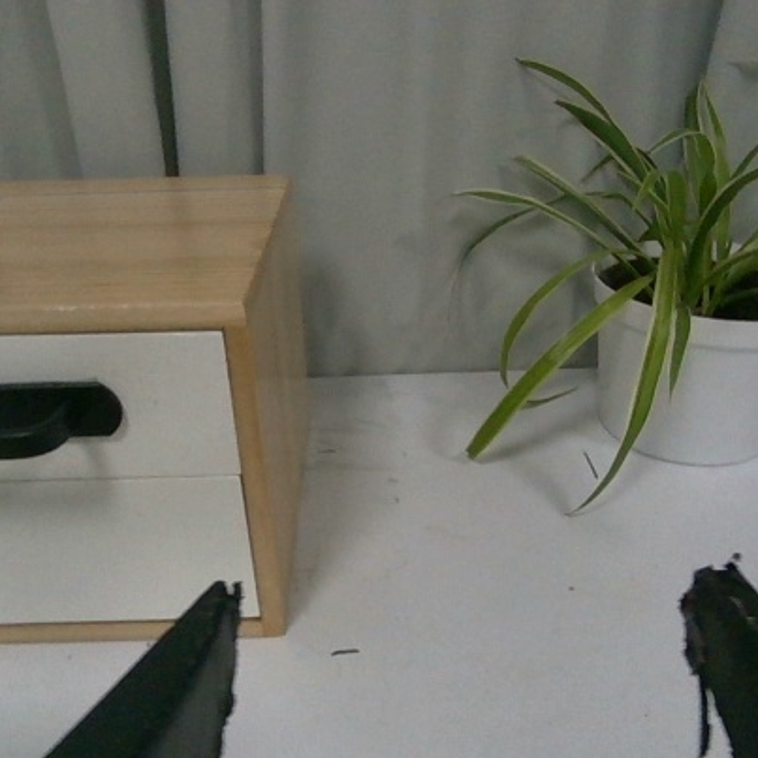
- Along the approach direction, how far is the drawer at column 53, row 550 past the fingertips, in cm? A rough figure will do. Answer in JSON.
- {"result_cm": 23}
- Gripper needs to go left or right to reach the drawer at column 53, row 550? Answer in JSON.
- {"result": "left"}
